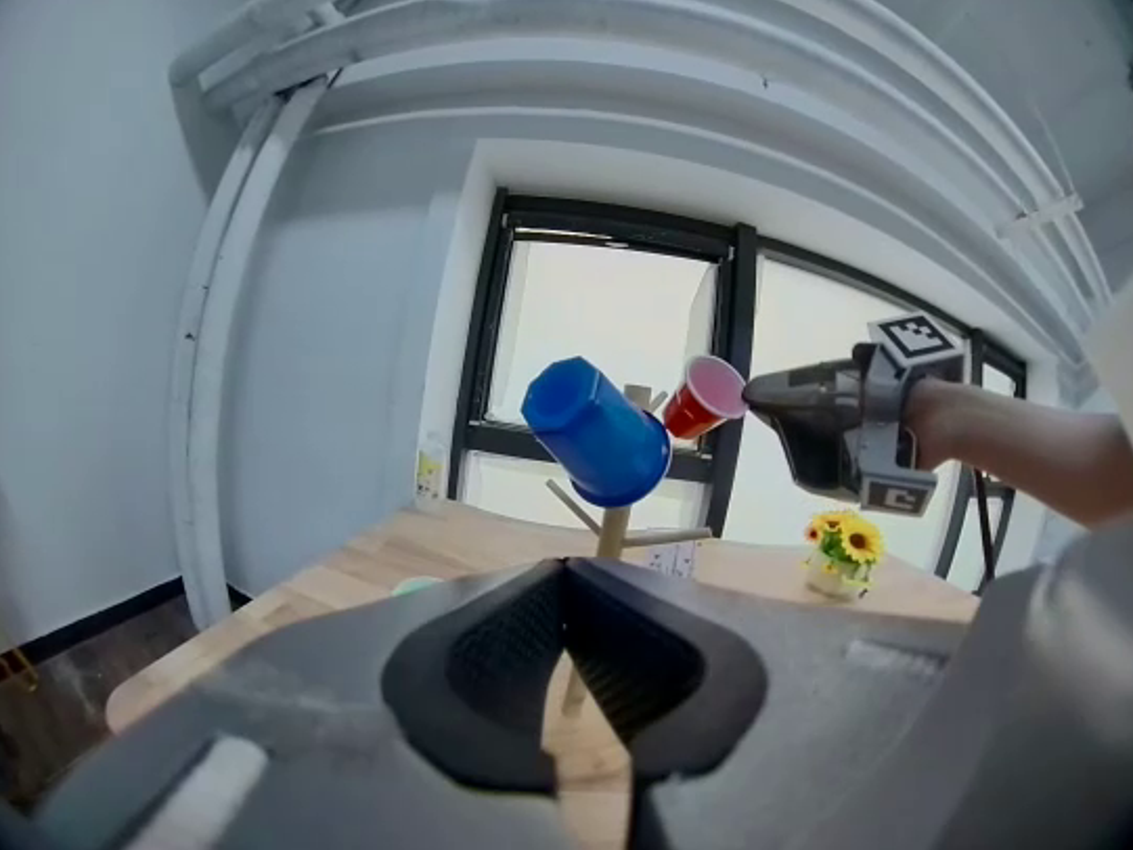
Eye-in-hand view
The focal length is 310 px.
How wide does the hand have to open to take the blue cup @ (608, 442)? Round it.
I'd estimate 2 in.

